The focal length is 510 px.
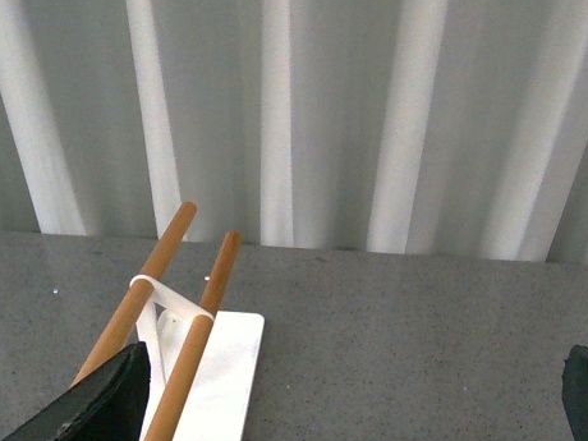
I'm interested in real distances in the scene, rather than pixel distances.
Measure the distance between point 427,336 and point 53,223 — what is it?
508mm

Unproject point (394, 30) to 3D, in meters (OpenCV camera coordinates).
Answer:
(0.108, -0.204, 0.561)

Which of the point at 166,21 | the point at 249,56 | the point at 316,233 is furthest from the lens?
the point at 316,233

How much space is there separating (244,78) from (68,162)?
0.797ft

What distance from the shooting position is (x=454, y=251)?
713 mm

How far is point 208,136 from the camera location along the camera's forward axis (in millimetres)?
632

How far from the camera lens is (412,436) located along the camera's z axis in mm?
414

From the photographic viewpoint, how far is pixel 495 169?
652 millimetres

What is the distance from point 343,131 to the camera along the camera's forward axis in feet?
2.038

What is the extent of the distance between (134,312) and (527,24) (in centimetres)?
50.4

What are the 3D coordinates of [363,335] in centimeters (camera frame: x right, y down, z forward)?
(7.3, 12.1, 52.8)

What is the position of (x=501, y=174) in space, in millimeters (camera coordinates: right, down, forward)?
(265, -58, 649)

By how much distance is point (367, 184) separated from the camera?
2.153ft

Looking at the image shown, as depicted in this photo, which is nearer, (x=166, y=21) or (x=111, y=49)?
(x=166, y=21)

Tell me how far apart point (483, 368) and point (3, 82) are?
1.995ft

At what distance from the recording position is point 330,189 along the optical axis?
654mm

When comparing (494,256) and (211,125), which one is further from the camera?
(494,256)

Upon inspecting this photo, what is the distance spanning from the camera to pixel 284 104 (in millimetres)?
581

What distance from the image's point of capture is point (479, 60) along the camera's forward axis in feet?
1.892

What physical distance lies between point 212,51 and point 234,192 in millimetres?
184

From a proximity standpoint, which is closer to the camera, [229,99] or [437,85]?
[437,85]

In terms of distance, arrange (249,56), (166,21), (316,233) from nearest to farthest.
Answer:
1. (166,21)
2. (249,56)
3. (316,233)

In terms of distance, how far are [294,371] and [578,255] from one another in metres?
0.467
